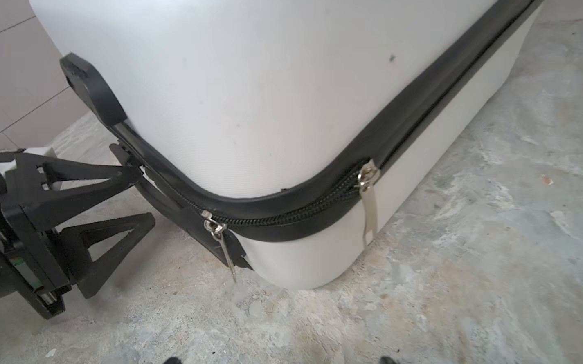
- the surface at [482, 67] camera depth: 0.22 meters
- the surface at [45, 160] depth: 0.21 meters
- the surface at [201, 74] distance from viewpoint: 0.09 meters
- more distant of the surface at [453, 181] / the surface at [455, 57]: The surface at [453, 181]
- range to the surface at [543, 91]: 0.33 meters
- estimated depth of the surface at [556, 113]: 0.30 meters
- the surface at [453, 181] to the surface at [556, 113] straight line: 0.13 meters
